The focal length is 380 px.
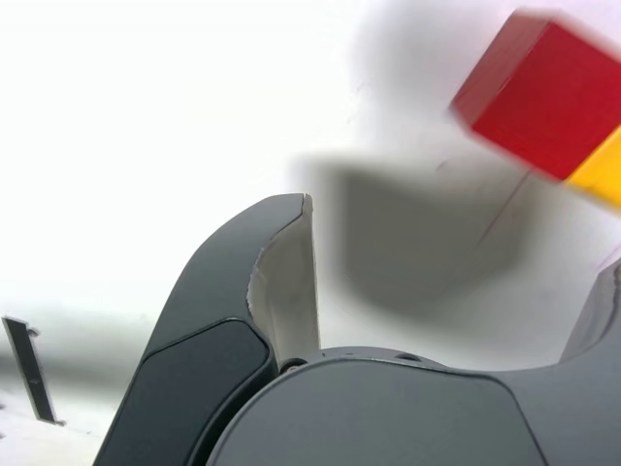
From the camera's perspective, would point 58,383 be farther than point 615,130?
Yes

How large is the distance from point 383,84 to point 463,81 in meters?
0.033

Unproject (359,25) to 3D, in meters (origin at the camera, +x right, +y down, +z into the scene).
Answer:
(0.021, -0.085, 0.155)

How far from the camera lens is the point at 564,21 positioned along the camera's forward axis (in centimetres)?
14.3

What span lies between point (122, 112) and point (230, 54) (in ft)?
0.217

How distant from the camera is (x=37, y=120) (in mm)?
201

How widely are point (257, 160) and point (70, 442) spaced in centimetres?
39.7

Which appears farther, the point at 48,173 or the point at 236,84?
the point at 48,173

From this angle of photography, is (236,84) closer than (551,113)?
No

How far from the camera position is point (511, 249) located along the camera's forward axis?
197 millimetres

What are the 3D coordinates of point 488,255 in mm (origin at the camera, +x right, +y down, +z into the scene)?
(97, 12, 201)

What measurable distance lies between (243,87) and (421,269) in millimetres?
134

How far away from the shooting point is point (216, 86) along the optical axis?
0.177 meters

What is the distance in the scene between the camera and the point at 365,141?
180 millimetres

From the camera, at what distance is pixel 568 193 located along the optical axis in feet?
0.581

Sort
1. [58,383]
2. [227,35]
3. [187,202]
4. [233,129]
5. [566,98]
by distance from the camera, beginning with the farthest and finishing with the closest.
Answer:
[58,383]
[187,202]
[233,129]
[227,35]
[566,98]

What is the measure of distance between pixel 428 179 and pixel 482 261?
2.29 inches

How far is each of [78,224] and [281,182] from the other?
137 millimetres

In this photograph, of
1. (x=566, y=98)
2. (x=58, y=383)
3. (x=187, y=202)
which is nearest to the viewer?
(x=566, y=98)

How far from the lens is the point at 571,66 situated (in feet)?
0.379

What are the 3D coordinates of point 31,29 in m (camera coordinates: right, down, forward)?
(-0.129, -0.096, 0.176)

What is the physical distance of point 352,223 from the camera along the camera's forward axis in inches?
8.04

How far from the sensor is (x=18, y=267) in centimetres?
26.5
